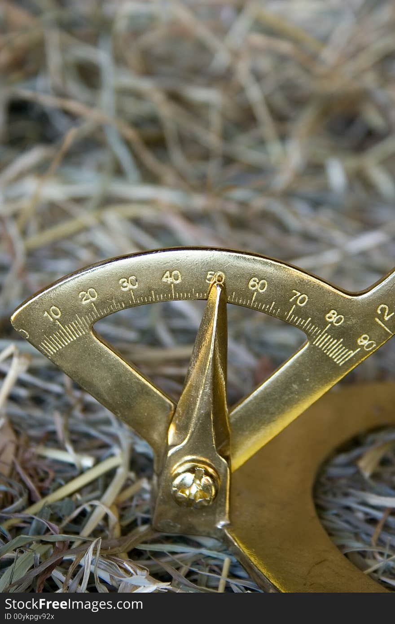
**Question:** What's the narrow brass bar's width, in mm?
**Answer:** 7 mm.

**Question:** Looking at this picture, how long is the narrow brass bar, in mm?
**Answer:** 28 mm.

